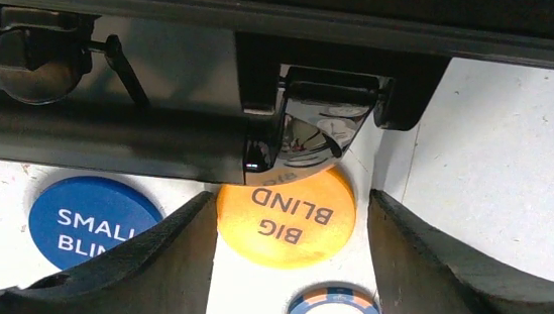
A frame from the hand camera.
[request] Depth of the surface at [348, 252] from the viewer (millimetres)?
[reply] Looks like 162 mm.
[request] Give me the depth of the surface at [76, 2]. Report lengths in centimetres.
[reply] 6.6 cm or so.
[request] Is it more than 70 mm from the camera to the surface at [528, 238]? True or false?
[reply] true
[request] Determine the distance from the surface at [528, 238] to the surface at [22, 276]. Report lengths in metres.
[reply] Somewhere around 0.196 m.
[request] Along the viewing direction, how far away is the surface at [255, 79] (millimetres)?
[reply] That's 77 mm.
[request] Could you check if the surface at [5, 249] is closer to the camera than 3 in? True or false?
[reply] false
